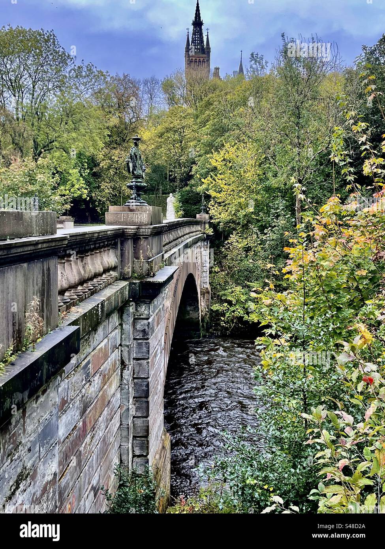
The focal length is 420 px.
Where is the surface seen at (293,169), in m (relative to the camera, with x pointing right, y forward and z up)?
(4.83, 19.89, 4.99)

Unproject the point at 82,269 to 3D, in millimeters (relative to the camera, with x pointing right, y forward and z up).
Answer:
(-1110, 4211, 50)

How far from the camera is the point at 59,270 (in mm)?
3619

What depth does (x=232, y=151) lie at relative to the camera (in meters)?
25.2

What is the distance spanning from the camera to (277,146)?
20.6m

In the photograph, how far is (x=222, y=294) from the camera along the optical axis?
934 inches

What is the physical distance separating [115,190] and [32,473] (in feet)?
104

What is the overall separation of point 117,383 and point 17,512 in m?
3.29

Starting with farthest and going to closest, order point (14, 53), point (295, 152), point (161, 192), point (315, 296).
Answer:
point (161, 192), point (14, 53), point (295, 152), point (315, 296)

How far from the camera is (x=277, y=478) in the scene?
480 cm

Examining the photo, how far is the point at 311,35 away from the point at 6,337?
920 inches

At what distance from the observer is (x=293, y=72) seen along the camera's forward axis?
65.4 ft

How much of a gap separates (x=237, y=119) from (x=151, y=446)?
23.3 m

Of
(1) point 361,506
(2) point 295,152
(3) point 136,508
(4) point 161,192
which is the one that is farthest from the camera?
(4) point 161,192

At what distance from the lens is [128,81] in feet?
124

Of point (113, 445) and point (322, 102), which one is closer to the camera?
point (113, 445)

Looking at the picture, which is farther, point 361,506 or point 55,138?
point 55,138

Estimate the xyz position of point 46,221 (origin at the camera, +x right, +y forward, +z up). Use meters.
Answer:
(-0.96, 2.74, 0.35)

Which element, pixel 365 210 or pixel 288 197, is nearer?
pixel 365 210

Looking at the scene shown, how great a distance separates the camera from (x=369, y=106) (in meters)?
5.45

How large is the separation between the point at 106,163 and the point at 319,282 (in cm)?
2878

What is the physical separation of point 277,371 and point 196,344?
594 inches

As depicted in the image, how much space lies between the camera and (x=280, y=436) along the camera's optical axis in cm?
541
